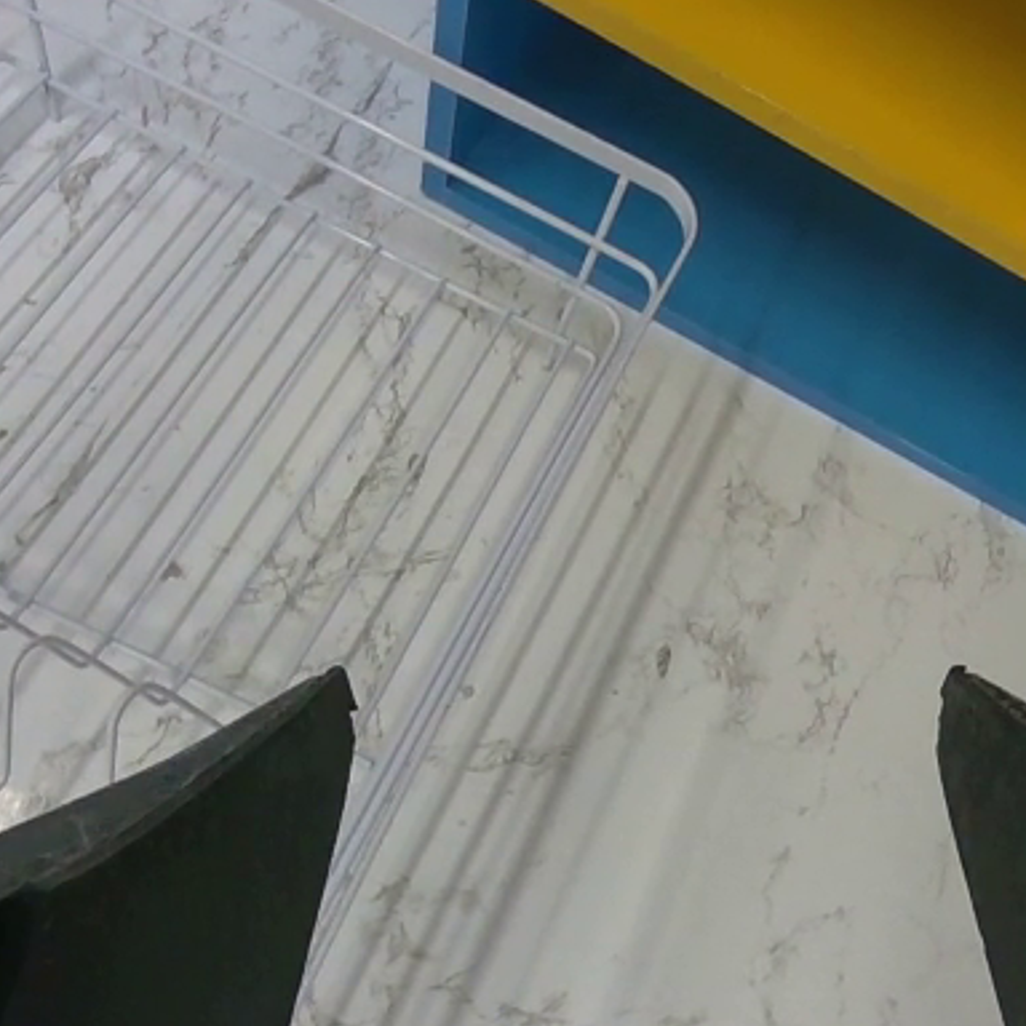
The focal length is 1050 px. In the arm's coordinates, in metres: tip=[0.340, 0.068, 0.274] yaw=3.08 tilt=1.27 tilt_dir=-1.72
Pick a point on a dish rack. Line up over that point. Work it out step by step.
Dish rack: pixel (188, 423)
Where the gripper would land: (463, 881)
Offset right in the image ≈ -0.118 m
Offset up in the image ≈ 0.171 m
Image right, in the arm's axes = (cos(yaw), sin(yaw)) = (cos(3.08), sin(3.08)) = (-0.998, 0.062)
Image up, in the arm's axes = (-sin(yaw), cos(yaw)) = (-0.062, -0.998)
Move = offset right × image right + offset up × image up = -0.118 × (-0.998, 0.062) + 0.171 × (-0.062, -0.998) = (0.107, -0.178) m
Goal = tip + move = (0.340, 0.068) + (0.107, -0.178) = (0.447, -0.110) m
Distance to move = √(0.107² + (-0.178)²) = 0.208 m
Lined up to begin with (within 0.02 m)? 0.208 ≥ 0.02, so no
